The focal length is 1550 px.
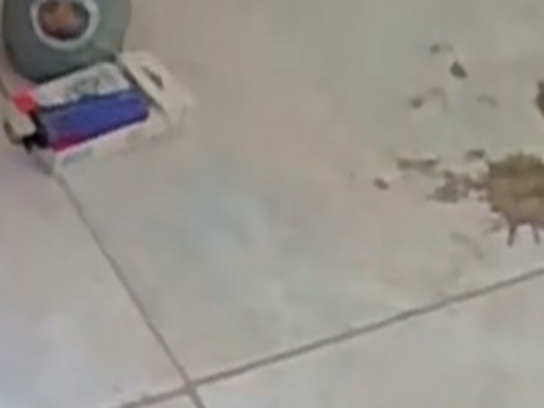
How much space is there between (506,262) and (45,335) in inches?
10.52

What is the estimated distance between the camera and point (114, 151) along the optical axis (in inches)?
34.60

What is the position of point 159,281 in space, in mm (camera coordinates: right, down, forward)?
(-57, 39, 791)

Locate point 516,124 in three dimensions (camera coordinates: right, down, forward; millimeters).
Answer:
(146, -48, 970)

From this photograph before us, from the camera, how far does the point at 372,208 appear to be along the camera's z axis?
0.881 metres

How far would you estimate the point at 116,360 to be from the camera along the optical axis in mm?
772

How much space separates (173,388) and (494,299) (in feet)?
0.630

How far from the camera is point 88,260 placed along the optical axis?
2.598 feet

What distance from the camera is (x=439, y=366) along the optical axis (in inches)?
31.93

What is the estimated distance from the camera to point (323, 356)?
802 mm

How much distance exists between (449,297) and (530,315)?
0.047 m

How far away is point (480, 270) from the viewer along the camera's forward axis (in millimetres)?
874

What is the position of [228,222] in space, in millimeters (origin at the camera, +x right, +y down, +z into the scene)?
(-25, 10, 885)

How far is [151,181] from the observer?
35.17 inches

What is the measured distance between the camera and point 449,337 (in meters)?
0.829
